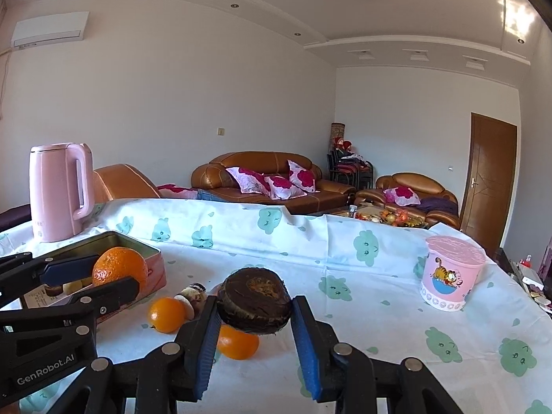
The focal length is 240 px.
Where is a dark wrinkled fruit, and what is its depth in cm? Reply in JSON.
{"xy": [254, 299], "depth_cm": 10.5}
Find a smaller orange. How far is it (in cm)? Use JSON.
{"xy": [166, 314], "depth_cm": 21.4}
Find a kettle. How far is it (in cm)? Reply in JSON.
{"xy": [57, 166], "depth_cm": 37.0}
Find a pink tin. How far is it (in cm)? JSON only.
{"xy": [453, 266], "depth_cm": 23.2}
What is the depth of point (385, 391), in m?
0.060
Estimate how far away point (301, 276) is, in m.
0.344
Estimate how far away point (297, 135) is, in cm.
350.3
